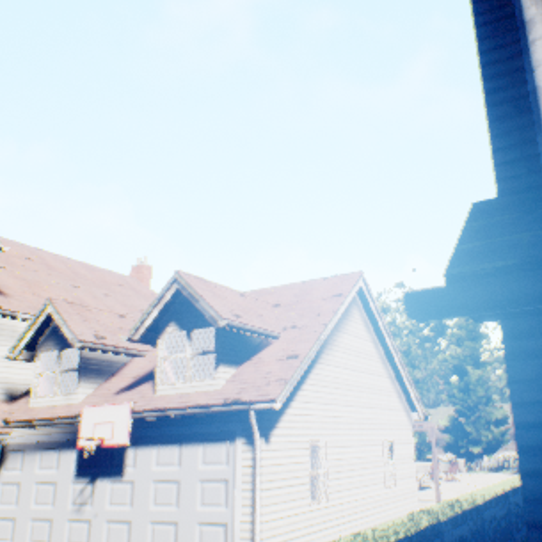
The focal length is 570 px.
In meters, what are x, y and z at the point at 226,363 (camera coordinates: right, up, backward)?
(-1.04, -2.38, -15.13)

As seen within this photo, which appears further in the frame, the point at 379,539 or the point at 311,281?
the point at 311,281

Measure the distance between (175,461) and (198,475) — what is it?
0.82 m

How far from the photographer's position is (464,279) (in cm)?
286

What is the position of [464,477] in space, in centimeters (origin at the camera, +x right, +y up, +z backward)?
(1342, -1409, -3801)

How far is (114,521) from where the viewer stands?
15.3 meters

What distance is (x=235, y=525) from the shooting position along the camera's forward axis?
523 inches

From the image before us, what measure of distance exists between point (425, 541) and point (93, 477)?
10727 mm

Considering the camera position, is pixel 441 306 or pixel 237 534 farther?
pixel 237 534

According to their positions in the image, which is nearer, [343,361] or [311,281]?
[343,361]

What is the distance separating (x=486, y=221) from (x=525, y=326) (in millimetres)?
780

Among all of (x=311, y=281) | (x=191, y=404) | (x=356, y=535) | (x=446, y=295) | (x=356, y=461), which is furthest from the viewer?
(x=311, y=281)

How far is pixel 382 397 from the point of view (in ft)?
64.7

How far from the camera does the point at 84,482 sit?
640 inches

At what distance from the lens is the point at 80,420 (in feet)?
53.3

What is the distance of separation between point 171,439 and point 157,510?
1678 millimetres

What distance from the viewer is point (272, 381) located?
1405cm

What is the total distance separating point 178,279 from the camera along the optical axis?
15724mm

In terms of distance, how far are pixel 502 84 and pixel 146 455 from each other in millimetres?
13761

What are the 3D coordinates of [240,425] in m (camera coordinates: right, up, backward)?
(-0.62, -3.66, -13.87)

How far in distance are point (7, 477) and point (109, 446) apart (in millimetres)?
4038

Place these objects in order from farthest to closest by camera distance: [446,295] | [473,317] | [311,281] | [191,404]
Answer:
1. [311,281]
2. [191,404]
3. [473,317]
4. [446,295]

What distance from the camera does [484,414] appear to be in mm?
46548
